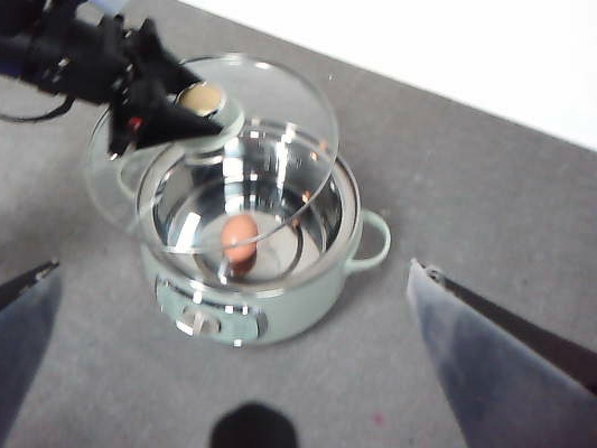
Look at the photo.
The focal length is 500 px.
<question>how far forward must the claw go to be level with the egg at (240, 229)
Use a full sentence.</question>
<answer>The forward distance from the fingertips along the tool axis to the egg at (240, 229) is 15.4 inches.</answer>
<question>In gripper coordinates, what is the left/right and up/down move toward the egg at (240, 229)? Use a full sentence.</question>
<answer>The sideways and vertical offset from the gripper's axis to the egg at (240, 229) is 0.3 inches left and 7.3 inches down.</answer>
